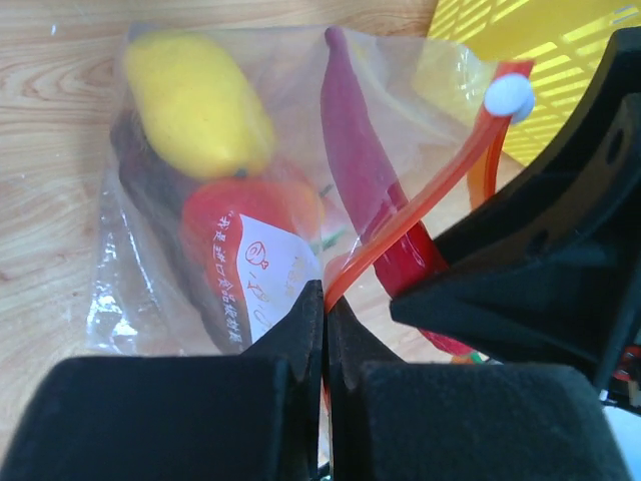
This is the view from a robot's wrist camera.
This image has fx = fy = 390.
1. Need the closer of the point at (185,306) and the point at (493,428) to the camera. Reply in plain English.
The point at (493,428) is nearer.
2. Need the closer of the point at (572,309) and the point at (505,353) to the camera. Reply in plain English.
The point at (572,309) is nearer.
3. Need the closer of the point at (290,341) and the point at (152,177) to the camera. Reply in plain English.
The point at (290,341) is nearer.
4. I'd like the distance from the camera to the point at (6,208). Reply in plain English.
Somewhere near 25.8 cm.
